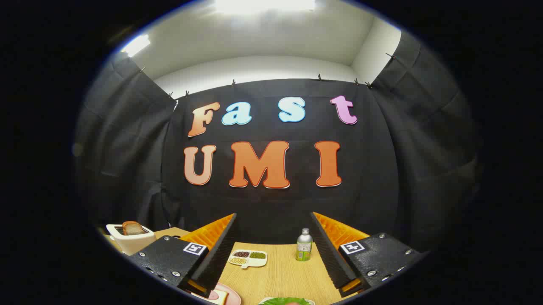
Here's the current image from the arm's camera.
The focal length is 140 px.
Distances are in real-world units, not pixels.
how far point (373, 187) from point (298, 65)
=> ~185.2cm.
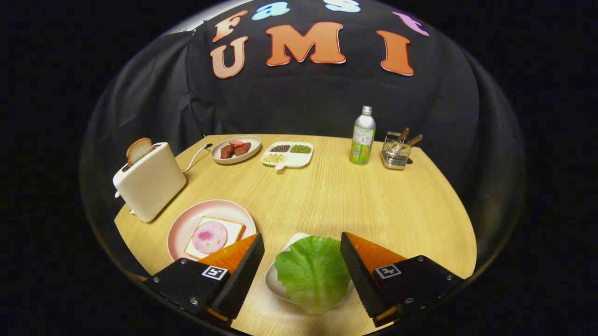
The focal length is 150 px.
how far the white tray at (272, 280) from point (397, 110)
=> ~75.3cm.
